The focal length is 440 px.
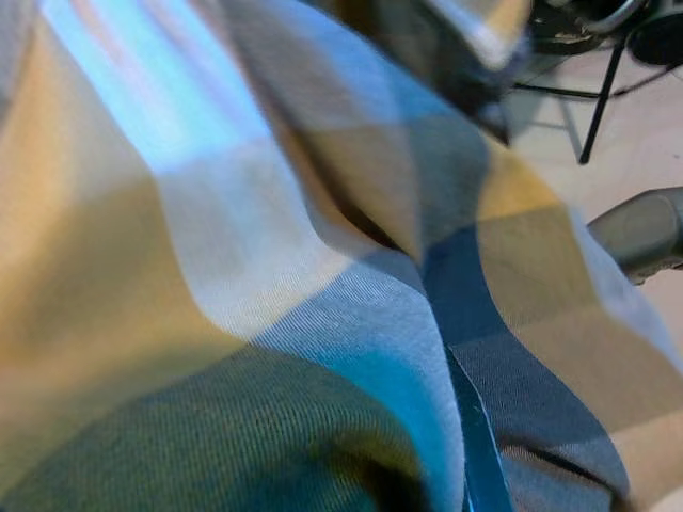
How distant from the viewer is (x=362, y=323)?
73mm

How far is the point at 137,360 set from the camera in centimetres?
7.5

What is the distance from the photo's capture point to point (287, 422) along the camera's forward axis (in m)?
0.060

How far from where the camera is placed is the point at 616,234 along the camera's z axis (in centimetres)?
46.4
